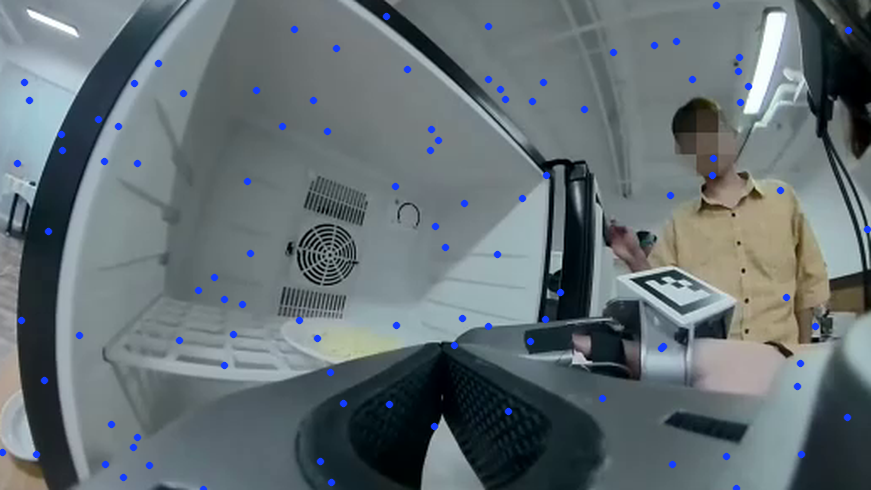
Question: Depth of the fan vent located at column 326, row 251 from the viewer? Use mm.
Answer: 309

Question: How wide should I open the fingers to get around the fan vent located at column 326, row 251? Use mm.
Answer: 79

